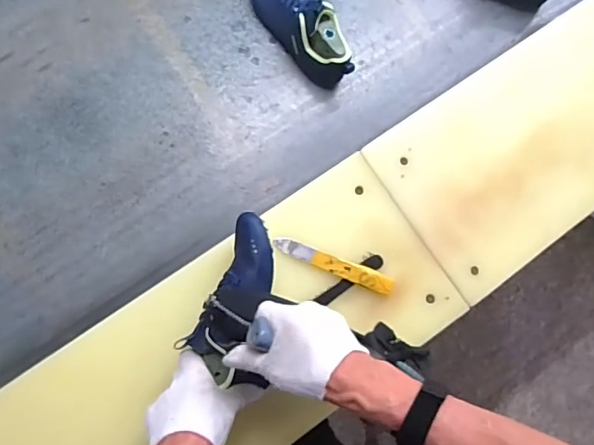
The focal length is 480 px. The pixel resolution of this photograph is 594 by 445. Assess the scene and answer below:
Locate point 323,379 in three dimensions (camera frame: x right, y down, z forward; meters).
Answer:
(0.024, 0.141, 0.431)

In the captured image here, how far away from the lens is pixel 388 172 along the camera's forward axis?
2.207 feet

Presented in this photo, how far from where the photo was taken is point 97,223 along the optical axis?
676 mm

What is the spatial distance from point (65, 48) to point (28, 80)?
7.0 centimetres

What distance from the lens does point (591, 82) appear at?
0.75 meters

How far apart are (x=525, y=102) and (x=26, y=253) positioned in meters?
0.75

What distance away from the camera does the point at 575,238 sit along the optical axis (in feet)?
4.97

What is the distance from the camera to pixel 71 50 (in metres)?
0.70

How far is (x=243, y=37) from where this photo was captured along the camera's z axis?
73.8 centimetres

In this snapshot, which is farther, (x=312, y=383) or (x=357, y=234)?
(x=357, y=234)

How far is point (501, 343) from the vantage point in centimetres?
145.3

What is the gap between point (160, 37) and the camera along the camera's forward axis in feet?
2.37

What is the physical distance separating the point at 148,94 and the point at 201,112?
0.264ft

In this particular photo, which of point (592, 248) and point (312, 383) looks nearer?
point (312, 383)

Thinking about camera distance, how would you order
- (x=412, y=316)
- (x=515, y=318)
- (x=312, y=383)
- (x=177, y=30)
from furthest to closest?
(x=515, y=318) → (x=177, y=30) → (x=412, y=316) → (x=312, y=383)

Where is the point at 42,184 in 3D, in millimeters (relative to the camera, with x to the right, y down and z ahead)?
(-356, -53, 671)

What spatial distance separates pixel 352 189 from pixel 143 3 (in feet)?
1.40

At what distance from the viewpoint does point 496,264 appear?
667 millimetres

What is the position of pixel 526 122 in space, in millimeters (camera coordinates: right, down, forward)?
(341, -150, 713)

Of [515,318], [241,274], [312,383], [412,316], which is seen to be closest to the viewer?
[312,383]

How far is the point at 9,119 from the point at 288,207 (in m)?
0.42

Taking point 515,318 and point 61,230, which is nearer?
point 61,230

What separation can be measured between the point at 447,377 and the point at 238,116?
1043 mm
